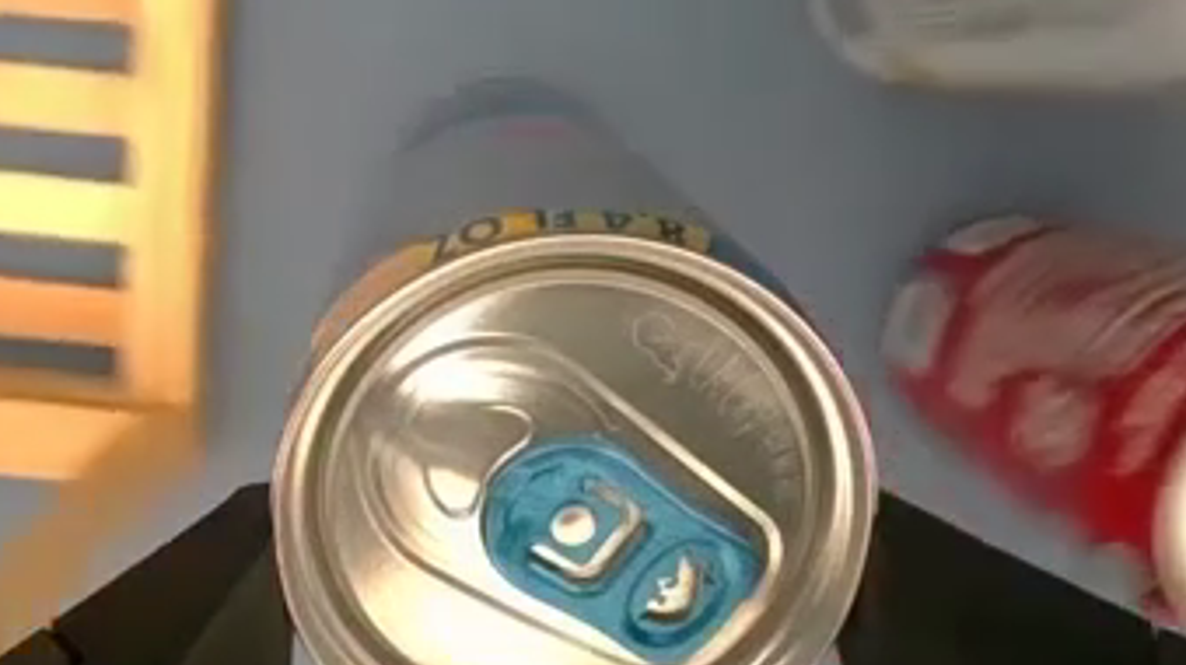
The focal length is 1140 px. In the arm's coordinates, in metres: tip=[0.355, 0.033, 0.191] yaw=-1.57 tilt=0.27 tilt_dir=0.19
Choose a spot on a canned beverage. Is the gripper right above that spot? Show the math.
Canned beverage: pixel (579, 488)
Going straight down, the gripper lands at: (566, 541)
Offset right in the picture ≈ 0.000 m
Offset up in the picture ≈ 0.008 m
Picture right, in the arm's axes = (cos(yaw), sin(yaw)) = (cos(-1.57), sin(-1.57)) = (0.001, -1.000)
Picture up, in the arm's axes = (-sin(yaw), cos(yaw)) = (1.000, 0.001)
Move = offset right × picture right + offset up × picture up = 0.000 × (0.001, -1.000) + 0.008 × (1.000, 0.001) = (0.008, 0.000) m
Target = tip + move = (0.355, 0.033) + (0.008, 0.000) = (0.363, 0.033) m
Distance to move = √(0.008² + 0.000²) = 0.008 m
Lined up (within 0.02 m)? 0.008 < 0.02, so yes
